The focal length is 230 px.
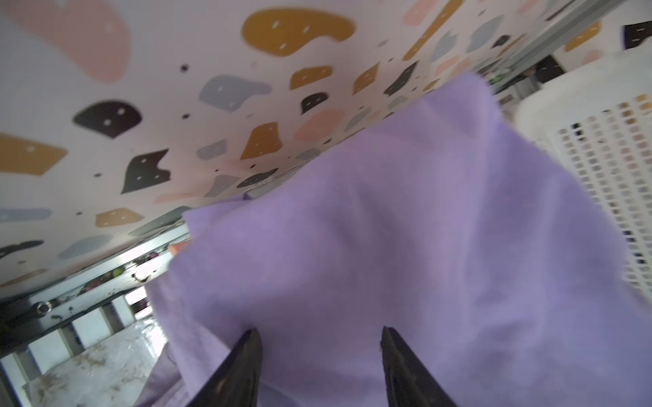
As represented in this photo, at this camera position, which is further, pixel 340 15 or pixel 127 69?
pixel 340 15

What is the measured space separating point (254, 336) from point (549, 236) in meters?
0.155

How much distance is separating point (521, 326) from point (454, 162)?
8.8 cm

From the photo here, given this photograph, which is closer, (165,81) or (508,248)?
(165,81)

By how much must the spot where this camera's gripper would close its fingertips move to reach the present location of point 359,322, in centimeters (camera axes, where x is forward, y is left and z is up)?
(1.5, -1.9, 0.2)

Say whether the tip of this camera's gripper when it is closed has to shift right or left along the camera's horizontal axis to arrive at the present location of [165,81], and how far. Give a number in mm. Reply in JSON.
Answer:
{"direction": "left", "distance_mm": 64}

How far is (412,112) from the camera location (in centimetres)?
13.3

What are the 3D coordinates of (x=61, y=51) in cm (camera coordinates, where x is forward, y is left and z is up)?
(6.8, 7.7, 4.4)

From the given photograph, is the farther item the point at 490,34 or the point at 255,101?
the point at 490,34

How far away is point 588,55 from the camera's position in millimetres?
328

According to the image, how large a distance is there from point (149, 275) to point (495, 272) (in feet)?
0.947

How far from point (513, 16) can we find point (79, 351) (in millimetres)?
486

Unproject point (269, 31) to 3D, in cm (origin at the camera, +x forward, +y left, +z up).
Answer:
(10.1, 2.3, 7.4)

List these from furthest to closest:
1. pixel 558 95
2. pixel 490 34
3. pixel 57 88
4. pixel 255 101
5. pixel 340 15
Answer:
pixel 490 34
pixel 558 95
pixel 255 101
pixel 340 15
pixel 57 88

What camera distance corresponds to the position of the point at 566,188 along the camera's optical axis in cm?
12.1

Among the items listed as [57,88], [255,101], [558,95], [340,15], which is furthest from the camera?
[558,95]

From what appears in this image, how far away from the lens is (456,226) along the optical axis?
123 millimetres

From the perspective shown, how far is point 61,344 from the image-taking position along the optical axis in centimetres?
18.9

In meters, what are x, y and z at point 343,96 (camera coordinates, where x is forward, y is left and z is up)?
(0.194, -0.019, 0.092)

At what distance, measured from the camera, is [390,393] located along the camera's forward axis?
8.2 cm

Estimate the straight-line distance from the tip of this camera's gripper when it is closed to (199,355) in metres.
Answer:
0.072

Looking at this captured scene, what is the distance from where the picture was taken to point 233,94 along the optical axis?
123 mm

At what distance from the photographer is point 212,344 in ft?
0.403

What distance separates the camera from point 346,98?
19.9 centimetres

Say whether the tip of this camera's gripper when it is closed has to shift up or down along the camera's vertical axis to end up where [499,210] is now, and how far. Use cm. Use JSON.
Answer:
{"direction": "up", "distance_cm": 5.2}

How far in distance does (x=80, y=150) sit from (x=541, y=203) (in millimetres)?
229

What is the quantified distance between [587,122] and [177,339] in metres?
0.499
